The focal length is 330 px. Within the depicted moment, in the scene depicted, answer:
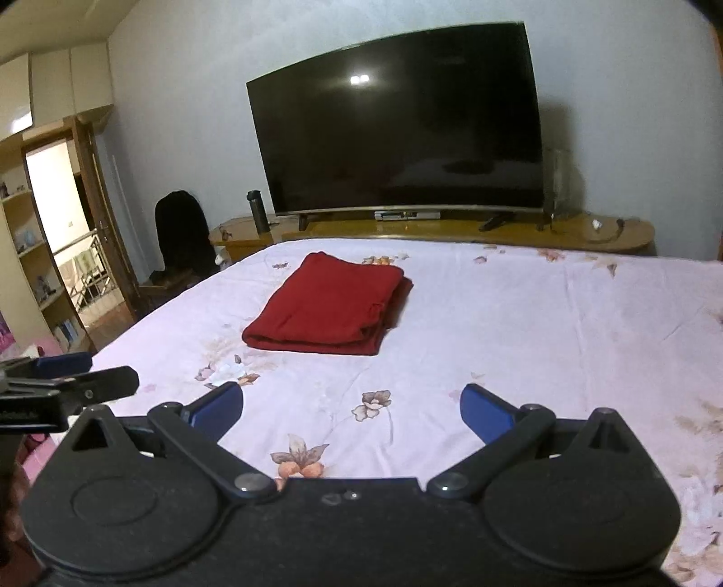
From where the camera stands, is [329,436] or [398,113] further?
[398,113]

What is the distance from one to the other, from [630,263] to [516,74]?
27.63 inches

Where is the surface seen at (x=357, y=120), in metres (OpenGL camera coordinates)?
(0.015, 0.697, -1.126)

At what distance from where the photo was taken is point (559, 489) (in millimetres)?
48

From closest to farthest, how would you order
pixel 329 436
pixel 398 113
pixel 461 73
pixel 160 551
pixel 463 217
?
pixel 160 551 → pixel 329 436 → pixel 461 73 → pixel 398 113 → pixel 463 217

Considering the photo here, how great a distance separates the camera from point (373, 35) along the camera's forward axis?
1123 millimetres

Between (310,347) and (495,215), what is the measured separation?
94.8cm

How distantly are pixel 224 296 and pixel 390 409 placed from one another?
0.490 metres

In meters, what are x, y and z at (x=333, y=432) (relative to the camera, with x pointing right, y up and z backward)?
(-0.023, -0.144, -0.365)

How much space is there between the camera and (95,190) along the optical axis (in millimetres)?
2072

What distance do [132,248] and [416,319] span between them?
306.0 centimetres

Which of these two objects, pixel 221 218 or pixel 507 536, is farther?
pixel 221 218

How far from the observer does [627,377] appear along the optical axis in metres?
0.327

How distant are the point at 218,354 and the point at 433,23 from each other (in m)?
1.459

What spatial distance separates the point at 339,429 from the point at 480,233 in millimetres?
911

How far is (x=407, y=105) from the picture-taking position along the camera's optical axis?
1024 mm

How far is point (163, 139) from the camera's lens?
1863 millimetres

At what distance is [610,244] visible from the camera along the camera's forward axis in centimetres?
86.3

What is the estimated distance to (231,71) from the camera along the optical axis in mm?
1436

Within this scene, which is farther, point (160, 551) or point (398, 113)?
point (398, 113)

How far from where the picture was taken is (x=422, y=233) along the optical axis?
1.147 metres

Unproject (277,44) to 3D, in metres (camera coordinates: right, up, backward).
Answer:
(-0.380, 1.312, -1.279)

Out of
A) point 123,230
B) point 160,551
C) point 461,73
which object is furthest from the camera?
point 123,230
